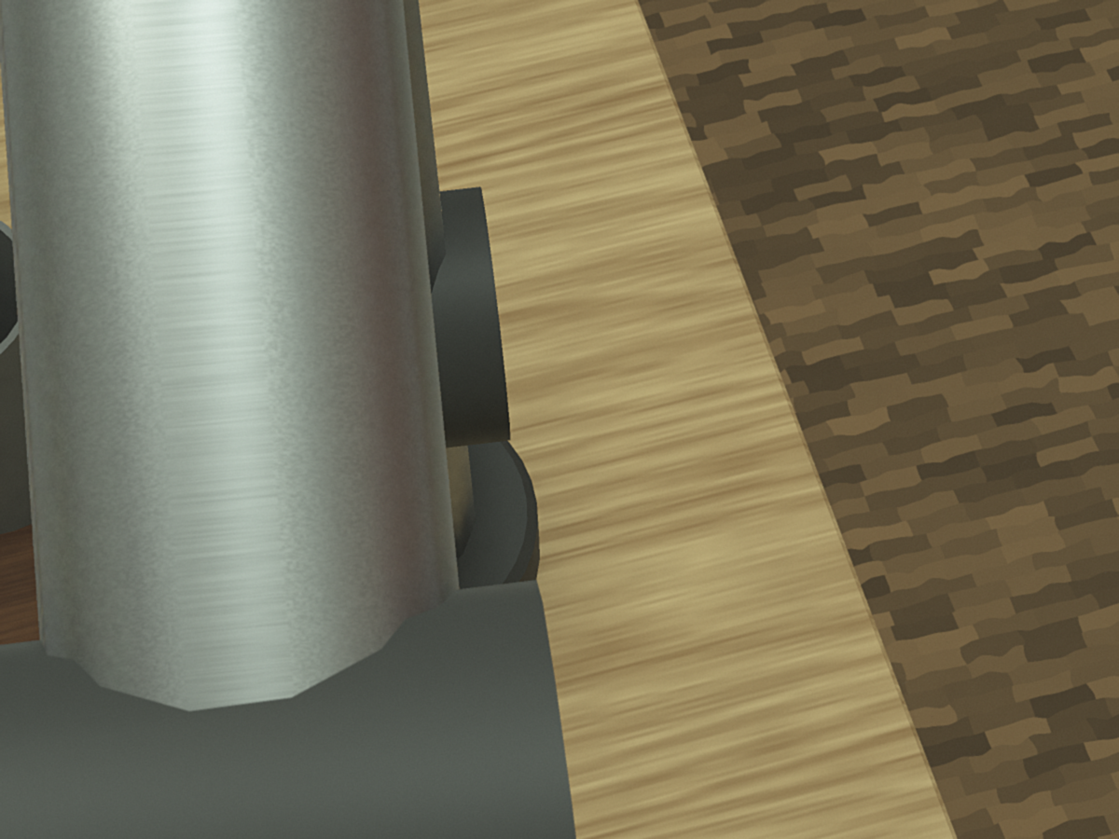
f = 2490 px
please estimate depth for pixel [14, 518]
99.7 cm.
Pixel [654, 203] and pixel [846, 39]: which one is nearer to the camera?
Pixel [654, 203].
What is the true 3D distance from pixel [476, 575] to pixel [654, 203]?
21.5 cm.
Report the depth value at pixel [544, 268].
106.6 cm.
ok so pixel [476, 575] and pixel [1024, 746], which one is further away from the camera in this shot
Pixel [1024, 746].
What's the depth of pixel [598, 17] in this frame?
113.7 cm.
